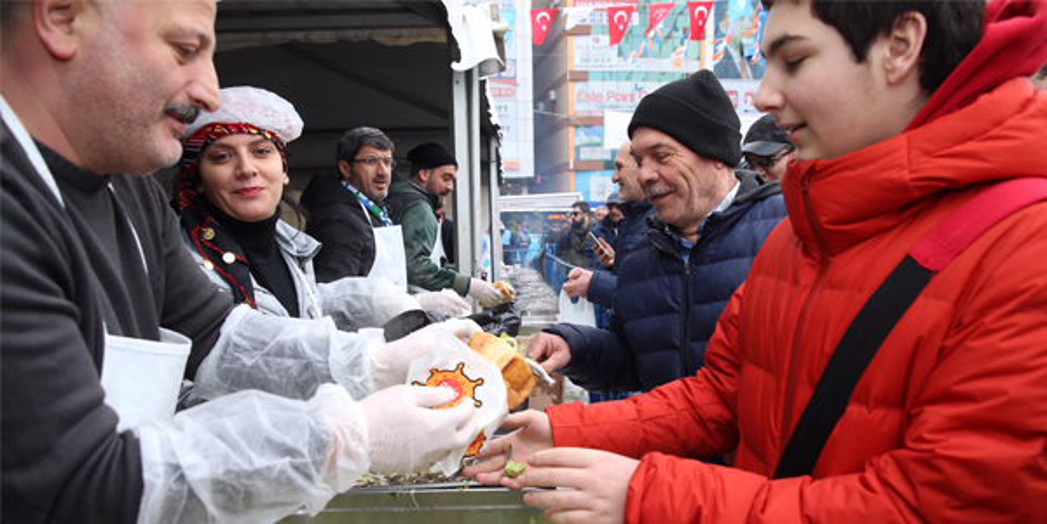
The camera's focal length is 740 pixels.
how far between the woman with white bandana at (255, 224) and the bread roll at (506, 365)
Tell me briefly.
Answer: Approximately 61.1cm.
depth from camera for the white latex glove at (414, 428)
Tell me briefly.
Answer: Looks like 81.0cm.
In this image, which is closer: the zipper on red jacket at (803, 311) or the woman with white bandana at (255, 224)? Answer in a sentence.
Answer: The nearer one is the zipper on red jacket.
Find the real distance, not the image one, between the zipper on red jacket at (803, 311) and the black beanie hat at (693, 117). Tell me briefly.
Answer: Roughly 63.7cm in a straight line.
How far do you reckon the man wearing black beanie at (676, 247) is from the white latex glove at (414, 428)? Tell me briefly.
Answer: approx 68.3cm
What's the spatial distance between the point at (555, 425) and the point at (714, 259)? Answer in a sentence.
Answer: My estimate is 46.1cm.
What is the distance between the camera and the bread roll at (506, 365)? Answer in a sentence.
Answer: It's about 103.0cm away.
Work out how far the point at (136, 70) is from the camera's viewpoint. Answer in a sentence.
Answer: That's 74.9cm.
